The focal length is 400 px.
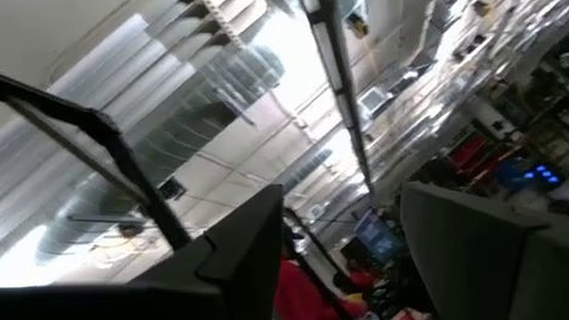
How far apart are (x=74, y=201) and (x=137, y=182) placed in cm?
217.4

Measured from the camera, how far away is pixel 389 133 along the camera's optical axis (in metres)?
5.241

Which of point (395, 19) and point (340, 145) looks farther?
point (340, 145)

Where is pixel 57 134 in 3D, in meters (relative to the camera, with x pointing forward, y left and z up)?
(0.712, 0.393, 0.046)

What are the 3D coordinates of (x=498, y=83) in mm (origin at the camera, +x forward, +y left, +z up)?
(5126, -2892, 1023)

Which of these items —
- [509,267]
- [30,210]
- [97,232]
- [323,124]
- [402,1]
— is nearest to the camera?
[509,267]

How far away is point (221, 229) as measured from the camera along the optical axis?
7.9cm

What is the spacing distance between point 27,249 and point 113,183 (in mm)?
2476

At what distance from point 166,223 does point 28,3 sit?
164.4cm

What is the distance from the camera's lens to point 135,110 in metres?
2.302

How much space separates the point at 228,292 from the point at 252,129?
4.027 metres

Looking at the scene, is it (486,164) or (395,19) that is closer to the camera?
(395,19)

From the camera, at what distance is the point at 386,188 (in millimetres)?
5217

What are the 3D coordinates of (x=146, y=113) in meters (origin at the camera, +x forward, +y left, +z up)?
(2.366, 0.801, 0.275)

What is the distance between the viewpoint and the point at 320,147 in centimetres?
519.6

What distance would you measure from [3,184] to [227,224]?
101.02 inches

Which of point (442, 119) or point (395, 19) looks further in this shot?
point (442, 119)

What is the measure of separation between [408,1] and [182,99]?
8.966 feet

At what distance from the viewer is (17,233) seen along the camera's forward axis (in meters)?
2.675

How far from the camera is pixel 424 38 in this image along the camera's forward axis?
16.343ft

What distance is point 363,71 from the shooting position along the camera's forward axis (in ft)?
14.978

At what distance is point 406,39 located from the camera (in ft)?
15.434

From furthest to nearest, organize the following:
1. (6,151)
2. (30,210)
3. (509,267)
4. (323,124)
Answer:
(323,124) → (30,210) → (6,151) → (509,267)
